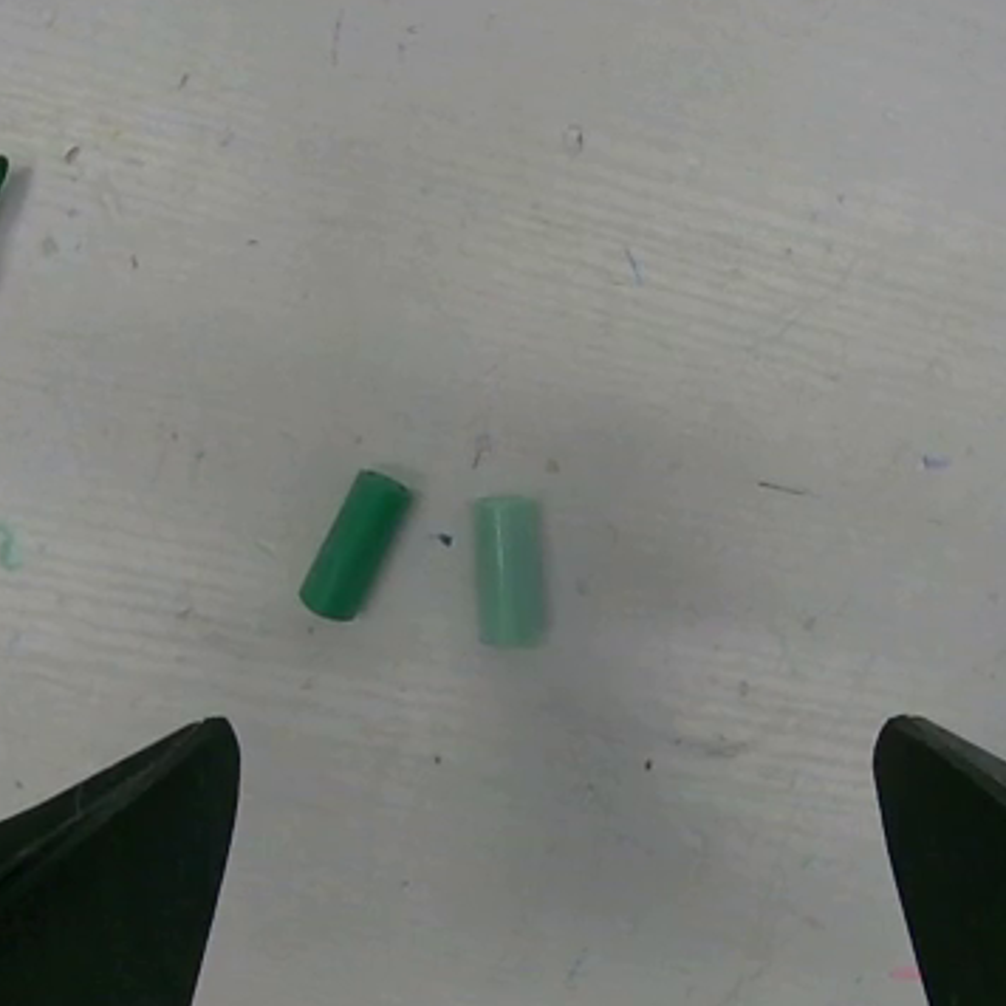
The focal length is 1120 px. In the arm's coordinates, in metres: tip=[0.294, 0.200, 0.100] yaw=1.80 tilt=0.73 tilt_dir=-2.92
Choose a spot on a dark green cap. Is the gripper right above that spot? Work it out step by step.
Dark green cap: pixel (363, 529)
Going straight down, the gripper lands at: (559, 582)
Offset right in the picture ~ -0.039 m
Offset up in the picture ~ 0.012 m
Picture right, in the arm's axes = (cos(yaw), sin(yaw)) = (cos(1.80), sin(1.80)) = (-0.227, 0.974)
Picture up, in the arm's axes = (-sin(yaw), cos(yaw)) = (-0.974, -0.227)
Move = offset right * picture right + offset up * picture up = -0.039 * (-0.227, 0.974) + 0.012 * (-0.974, -0.227) = (-0.003, -0.041) m
New position = tip + move = (0.294, 0.200) + (-0.003, -0.041) = (0.291, 0.159) m
Distance to move = sqrt((-0.003)**2 + (-0.041)**2) = 0.041 m
Lined up (within 0.02 m)? 0.041 >= 0.02, so no
